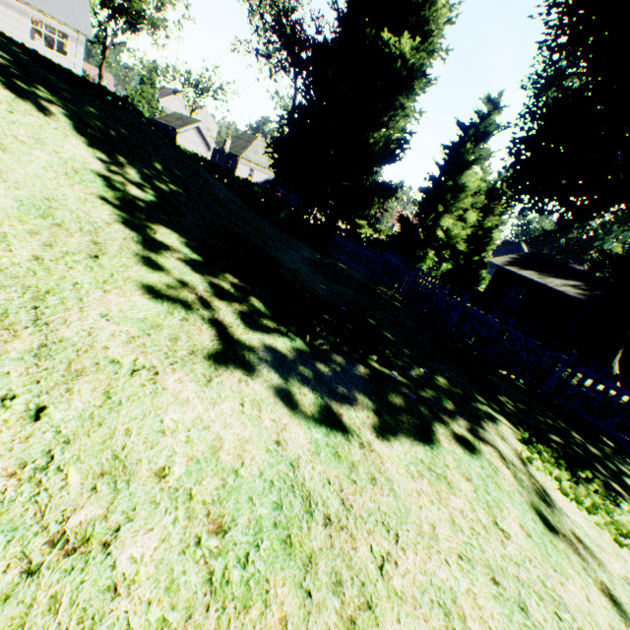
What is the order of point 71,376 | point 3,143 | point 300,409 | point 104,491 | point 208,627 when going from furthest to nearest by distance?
point 3,143
point 300,409
point 71,376
point 104,491
point 208,627

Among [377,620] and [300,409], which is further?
[300,409]

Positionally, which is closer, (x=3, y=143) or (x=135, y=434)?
(x=135, y=434)

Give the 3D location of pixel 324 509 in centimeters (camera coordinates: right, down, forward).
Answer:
(5, 101, 164)

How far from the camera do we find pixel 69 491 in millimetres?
1127

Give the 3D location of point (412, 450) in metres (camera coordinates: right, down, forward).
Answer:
(0.77, 1.07, 2.49)

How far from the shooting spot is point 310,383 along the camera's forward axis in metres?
2.59

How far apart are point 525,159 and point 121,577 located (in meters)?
25.3

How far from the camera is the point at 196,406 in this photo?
5.65ft

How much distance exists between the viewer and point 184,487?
1.33 meters

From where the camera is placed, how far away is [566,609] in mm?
1761

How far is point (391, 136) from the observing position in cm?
2659

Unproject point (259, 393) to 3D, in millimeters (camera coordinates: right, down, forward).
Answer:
(-371, 522, 2102)

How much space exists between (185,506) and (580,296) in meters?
28.6

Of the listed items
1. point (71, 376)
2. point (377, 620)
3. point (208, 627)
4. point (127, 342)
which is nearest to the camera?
point (208, 627)

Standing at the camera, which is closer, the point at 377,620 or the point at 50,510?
the point at 50,510

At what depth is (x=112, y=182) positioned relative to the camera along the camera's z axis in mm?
3908

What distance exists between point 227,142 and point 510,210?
44440 mm

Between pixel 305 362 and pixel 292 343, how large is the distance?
0.28 m

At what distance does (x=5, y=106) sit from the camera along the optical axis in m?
3.47

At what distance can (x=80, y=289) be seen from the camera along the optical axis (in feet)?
6.89

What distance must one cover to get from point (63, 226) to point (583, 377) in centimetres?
893

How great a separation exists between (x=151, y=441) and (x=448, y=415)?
2876 mm
